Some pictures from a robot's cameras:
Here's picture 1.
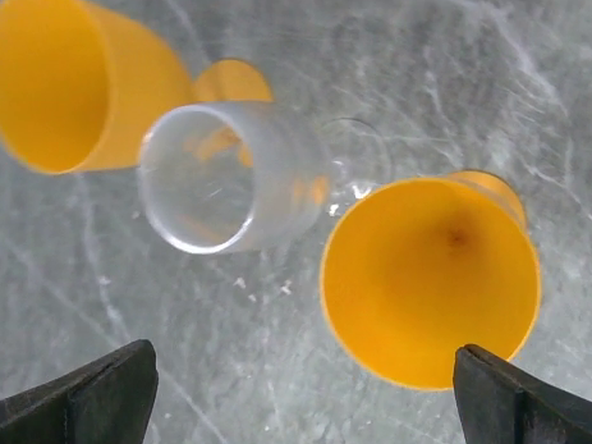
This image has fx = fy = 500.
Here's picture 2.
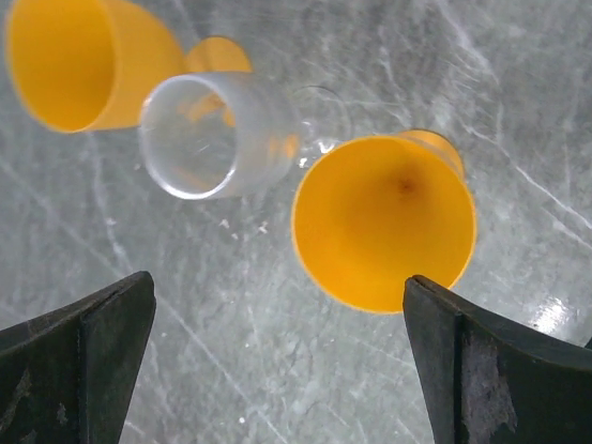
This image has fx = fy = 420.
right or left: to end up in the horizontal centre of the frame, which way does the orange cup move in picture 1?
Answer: right
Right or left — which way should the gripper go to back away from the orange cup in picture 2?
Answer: right
